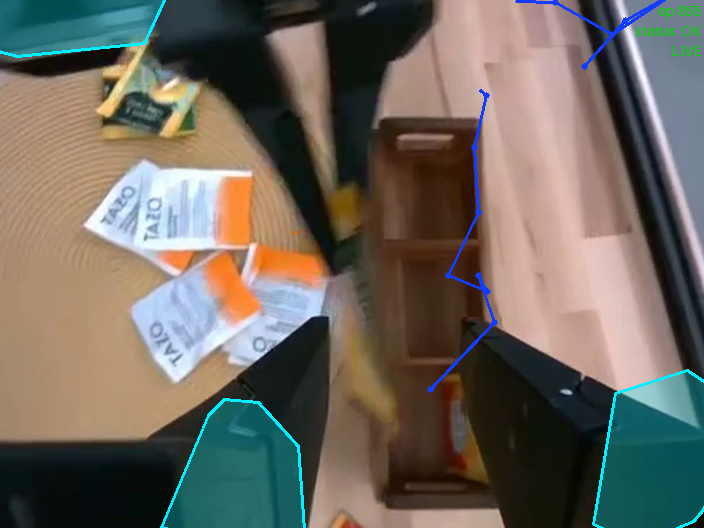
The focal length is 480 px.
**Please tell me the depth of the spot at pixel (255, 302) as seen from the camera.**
approximately 33.6cm

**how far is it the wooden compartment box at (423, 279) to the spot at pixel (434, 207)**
approximately 5.7cm

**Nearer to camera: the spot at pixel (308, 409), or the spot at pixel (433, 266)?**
the spot at pixel (308, 409)

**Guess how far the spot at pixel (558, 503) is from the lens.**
approximately 6.7cm

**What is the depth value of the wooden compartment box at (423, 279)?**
approximately 35.4cm

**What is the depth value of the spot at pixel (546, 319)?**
approximately 35.5cm

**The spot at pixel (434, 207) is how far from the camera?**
approximately 36.7cm

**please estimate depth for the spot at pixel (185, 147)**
approximately 38.0cm

